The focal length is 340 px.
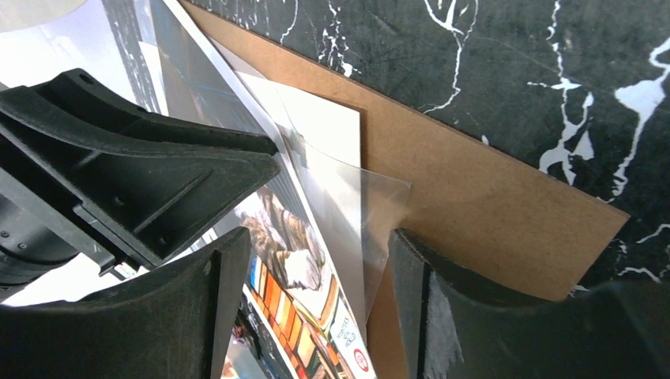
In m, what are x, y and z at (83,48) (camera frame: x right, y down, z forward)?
(-0.406, -0.233, 0.545)

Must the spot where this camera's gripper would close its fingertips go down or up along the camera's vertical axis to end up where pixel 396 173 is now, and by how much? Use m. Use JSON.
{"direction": "up", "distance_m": 0.026}

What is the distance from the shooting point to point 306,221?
0.22 meters

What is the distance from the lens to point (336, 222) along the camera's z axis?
0.619 ft

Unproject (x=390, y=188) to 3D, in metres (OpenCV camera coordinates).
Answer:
(0.023, -0.002, 0.145)

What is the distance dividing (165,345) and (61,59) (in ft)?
2.15

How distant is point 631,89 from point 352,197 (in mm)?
112

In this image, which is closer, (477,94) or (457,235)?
(477,94)

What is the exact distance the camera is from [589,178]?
0.282ft

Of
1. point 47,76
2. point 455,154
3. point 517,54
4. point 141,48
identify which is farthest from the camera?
point 47,76

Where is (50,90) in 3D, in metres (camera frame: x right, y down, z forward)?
(-0.147, -0.053, 0.175)

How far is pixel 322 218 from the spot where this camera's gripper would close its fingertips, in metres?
0.05

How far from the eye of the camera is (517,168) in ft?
0.32

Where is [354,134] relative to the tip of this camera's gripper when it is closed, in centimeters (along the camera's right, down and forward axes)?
(1.6, -4.3, 0.0)

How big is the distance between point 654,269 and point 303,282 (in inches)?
8.35

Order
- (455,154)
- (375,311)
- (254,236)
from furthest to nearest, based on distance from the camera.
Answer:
(254,236) → (375,311) → (455,154)

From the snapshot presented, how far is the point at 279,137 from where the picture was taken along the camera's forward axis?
0.21 metres

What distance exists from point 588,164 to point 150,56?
0.44 m

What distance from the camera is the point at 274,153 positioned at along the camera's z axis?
215mm

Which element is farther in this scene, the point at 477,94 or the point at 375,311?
the point at 375,311

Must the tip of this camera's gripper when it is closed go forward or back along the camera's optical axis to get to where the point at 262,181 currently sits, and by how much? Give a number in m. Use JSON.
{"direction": "forward", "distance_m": 0.041}

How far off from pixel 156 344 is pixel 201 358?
0.090ft

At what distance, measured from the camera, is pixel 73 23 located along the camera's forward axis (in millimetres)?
527

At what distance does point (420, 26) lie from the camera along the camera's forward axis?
10.8 cm

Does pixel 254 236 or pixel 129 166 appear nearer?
pixel 129 166

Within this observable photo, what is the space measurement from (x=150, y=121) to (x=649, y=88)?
0.21m

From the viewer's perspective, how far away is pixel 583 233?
0.09 m
